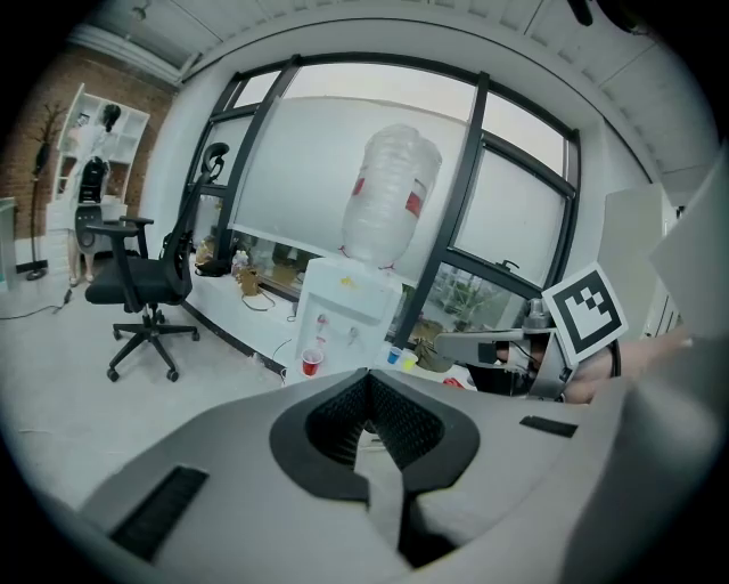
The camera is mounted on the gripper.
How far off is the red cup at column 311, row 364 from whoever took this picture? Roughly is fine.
Roughly 0.54m

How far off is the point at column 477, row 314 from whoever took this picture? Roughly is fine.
Roughly 1.08m

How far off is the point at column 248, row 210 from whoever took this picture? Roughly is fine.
Roughly 1.21m

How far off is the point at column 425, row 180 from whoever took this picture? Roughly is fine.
Roughly 0.48m

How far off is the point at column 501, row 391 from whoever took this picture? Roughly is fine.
Roughly 0.15m

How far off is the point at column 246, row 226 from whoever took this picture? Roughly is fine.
Roughly 1.24m

